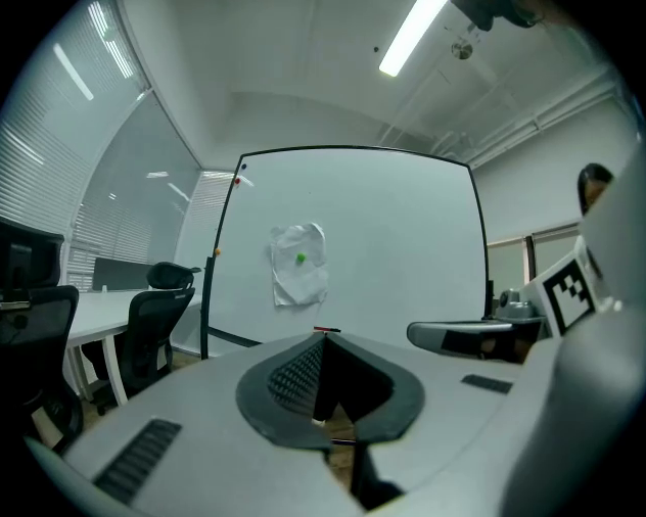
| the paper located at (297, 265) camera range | 555 mm. |
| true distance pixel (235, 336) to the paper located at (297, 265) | 400 mm. |
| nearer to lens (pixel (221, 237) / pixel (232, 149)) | Pixel (221, 237). |
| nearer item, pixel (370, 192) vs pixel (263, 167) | Pixel (370, 192). |
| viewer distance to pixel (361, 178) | 578 mm. |
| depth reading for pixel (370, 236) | 539 mm. |
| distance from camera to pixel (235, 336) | 545 mm. |
